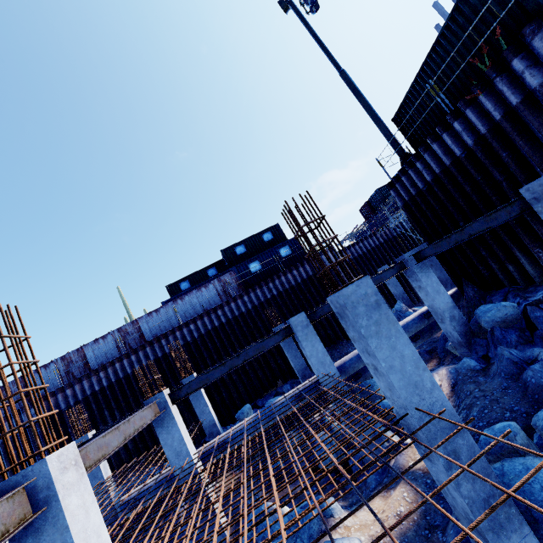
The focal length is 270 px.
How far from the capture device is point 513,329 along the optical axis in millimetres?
8023

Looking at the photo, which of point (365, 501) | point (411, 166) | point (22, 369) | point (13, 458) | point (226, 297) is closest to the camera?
point (365, 501)

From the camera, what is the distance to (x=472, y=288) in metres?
10.8

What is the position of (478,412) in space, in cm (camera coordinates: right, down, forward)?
(506, 345, 662)

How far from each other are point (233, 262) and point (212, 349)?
906cm

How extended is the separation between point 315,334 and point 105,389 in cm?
1476

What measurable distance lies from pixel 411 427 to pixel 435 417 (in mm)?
689

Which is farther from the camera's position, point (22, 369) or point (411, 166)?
point (411, 166)

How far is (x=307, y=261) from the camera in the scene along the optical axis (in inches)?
790

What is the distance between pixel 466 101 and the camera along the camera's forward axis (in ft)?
27.0

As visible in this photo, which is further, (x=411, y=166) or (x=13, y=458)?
(x=411, y=166)

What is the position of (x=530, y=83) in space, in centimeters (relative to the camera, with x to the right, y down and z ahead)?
(643, -466, 674)

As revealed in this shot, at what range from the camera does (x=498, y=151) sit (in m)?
8.02

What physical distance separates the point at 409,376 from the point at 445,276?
46.0ft

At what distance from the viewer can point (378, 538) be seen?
2.37m

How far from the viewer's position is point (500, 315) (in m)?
8.30

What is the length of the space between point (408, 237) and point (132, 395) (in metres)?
25.8

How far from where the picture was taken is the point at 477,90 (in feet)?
25.6

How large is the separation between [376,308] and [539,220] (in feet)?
24.7

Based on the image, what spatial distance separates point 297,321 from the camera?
357 inches

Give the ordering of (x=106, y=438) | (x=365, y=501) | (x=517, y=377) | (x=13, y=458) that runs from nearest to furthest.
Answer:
(x=365, y=501) → (x=13, y=458) → (x=106, y=438) → (x=517, y=377)

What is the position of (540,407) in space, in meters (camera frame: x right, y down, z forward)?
(5.71, 2.89, 5.75)

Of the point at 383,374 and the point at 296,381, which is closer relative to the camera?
the point at 383,374
